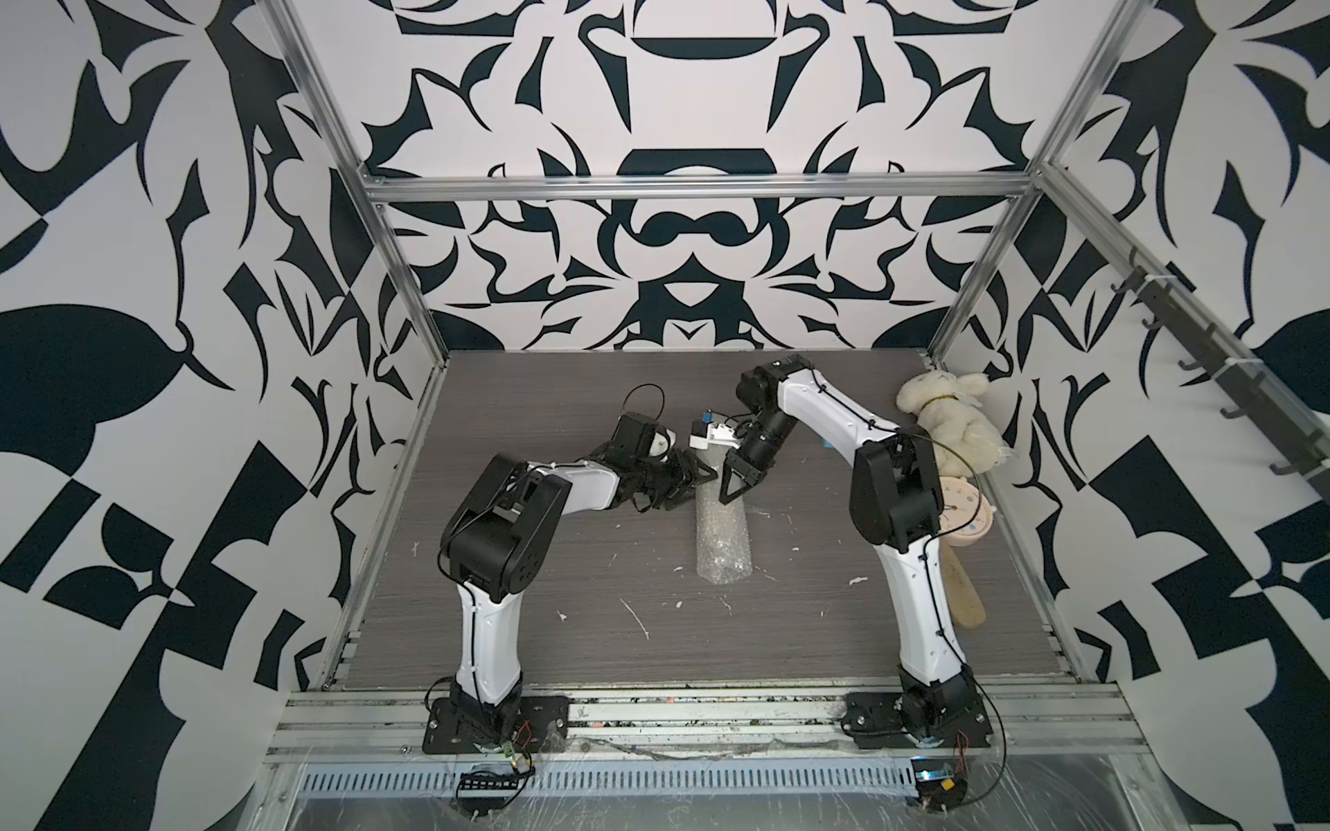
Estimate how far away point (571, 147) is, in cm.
90.5
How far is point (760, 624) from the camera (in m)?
0.85
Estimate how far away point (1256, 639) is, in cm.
59.9
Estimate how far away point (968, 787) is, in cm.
71.2
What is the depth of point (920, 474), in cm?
61.1
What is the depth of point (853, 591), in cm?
88.2
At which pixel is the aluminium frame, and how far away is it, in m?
(335, 758), 0.726 m
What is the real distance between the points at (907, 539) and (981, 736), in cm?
37.1
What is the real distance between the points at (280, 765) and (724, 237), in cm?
109.8
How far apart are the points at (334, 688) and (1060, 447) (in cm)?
124.2
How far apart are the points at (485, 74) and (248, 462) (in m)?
0.67
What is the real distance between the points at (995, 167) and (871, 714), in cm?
93.6
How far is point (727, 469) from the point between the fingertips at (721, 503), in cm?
6.8
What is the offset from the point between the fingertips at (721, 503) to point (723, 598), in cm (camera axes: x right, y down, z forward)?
0.2, 15.6, -1.8
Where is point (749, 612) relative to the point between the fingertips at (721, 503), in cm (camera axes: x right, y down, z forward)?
4.3, 17.4, -3.1
